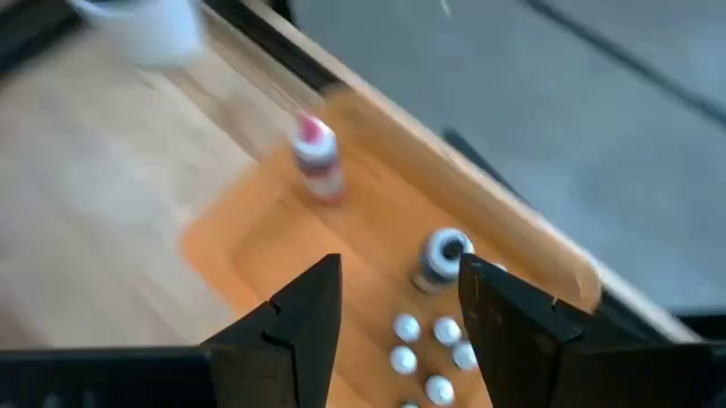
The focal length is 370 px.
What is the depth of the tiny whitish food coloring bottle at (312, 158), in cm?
26.2
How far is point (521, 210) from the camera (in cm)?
31.5
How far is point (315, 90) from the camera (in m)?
0.379
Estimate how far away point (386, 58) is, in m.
1.379
